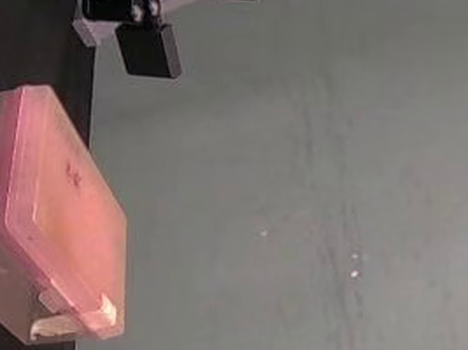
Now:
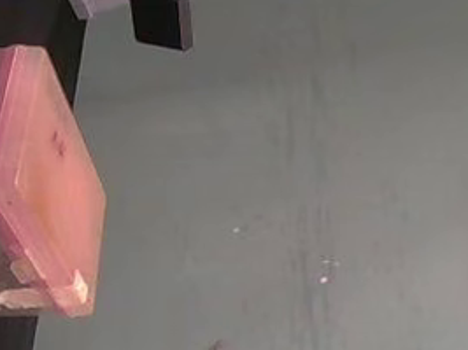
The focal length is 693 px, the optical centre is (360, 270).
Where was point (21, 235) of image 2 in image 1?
[46, 267]
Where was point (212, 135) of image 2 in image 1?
[232, 142]
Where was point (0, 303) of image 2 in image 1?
[36, 332]
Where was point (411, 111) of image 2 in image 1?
[425, 96]
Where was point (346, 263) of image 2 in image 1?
[374, 255]
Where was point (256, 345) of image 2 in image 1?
[294, 344]
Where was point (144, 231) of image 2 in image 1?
[175, 243]
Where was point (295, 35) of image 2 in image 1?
[304, 34]
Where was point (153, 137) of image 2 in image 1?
[175, 150]
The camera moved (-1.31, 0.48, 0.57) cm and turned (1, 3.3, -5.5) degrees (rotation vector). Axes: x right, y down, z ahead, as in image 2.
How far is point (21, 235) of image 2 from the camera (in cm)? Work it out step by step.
Same point in image 1: (46, 267)
Lens distortion: small
Without the rotation = (46, 267) rotated by (-1, -3.3, 5.5) degrees = (-2, 246)
Parallax in x = -2 - 21 = -23 px
Pixels from centre = -2 - 360 = -362 px
Depth = (focal length × move right - pixels from centre × move ahead) / parallax = (693 × (-1.31) - (-362) × 0.57) / (-23) = (-907.83 - (-206.34)) / (-23) = -701.49 / (-23) = 30.5 cm
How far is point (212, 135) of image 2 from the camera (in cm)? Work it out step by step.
Same point in image 1: (232, 142)
Lens distortion: small
Without the rotation = (232, 142) rotated by (-1, -3.3, 5.5) degrees = (203, 139)
Parallax in x = 203 - 212 = -9 px, too small to triangulate
Depth by eye ≈ 97.0 cm
